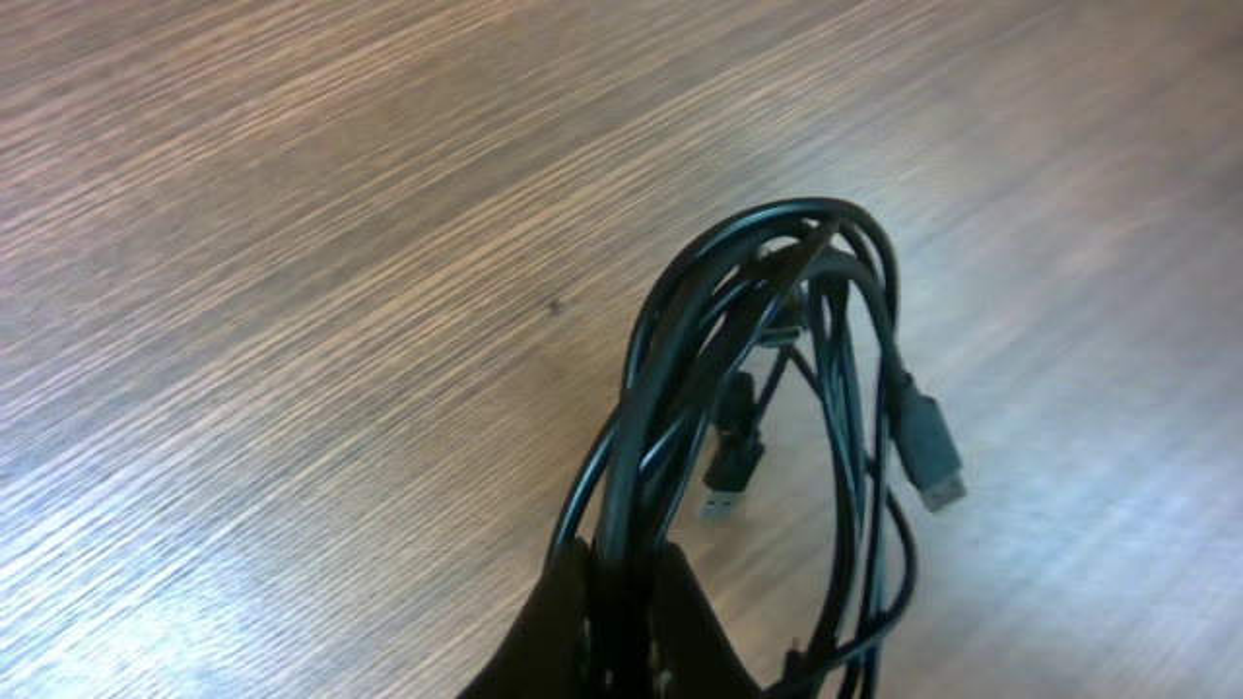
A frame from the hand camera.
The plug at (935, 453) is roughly 1.4 centimeters across.
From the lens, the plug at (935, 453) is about 16.8 centimeters away.
